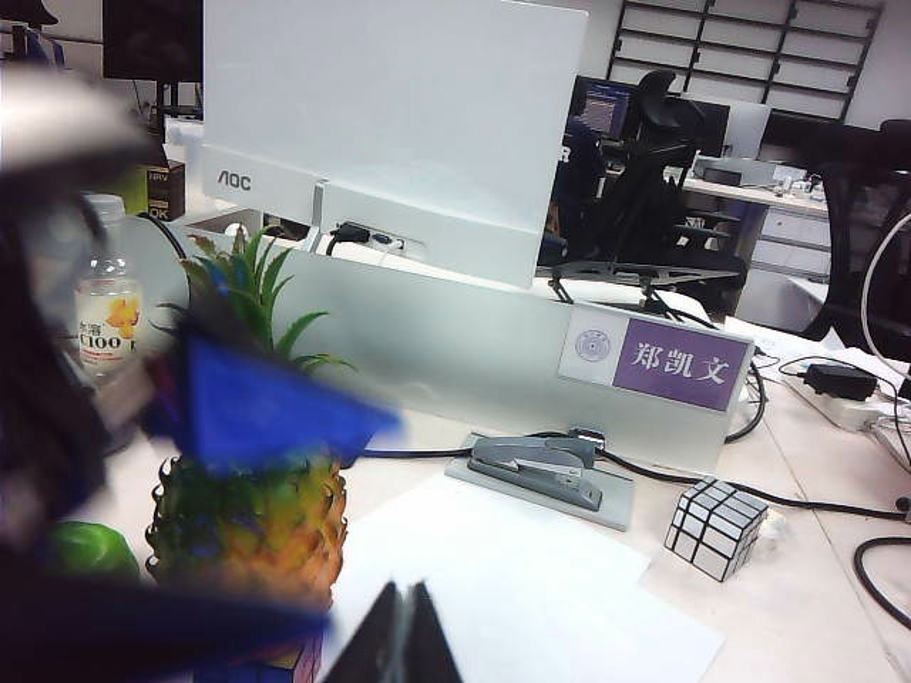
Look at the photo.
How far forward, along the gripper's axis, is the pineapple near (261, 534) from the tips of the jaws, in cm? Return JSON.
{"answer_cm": 15.1}
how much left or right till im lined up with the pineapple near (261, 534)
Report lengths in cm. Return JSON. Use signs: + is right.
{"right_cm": -9.1}
